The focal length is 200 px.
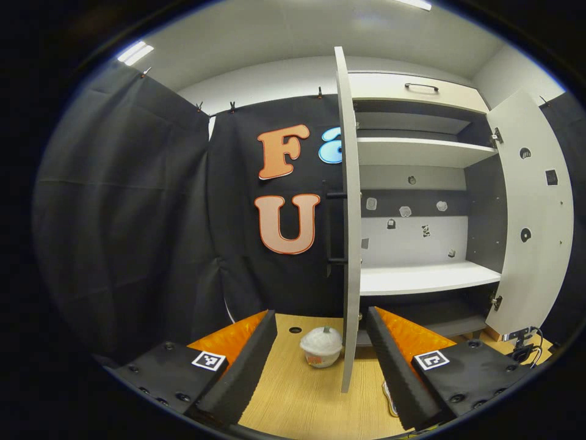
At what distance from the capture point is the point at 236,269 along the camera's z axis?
111.1 cm

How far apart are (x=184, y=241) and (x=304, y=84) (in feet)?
4.643

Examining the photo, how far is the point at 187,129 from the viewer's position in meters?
1.048

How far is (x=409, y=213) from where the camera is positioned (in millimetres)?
673

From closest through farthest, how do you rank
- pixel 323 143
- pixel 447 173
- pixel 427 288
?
1. pixel 427 288
2. pixel 447 173
3. pixel 323 143

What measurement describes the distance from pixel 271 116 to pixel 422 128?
884 millimetres

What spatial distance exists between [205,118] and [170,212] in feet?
2.769

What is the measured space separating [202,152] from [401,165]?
1.187 m

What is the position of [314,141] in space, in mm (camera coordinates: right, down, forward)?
(102, -481, 972)

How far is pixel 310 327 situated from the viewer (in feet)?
2.699

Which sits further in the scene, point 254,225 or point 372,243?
point 254,225

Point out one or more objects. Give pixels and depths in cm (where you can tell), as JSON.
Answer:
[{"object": "shoe", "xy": [386, 391]}, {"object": "white shelf", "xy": [426, 278], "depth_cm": 47.4}]

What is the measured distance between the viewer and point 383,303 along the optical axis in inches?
24.94

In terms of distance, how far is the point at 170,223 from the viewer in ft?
3.006

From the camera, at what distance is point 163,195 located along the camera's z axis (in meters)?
0.896

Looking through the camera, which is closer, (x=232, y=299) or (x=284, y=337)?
(x=284, y=337)

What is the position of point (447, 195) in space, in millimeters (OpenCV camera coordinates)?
(611, -118, 598)

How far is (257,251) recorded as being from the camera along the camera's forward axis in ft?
3.491
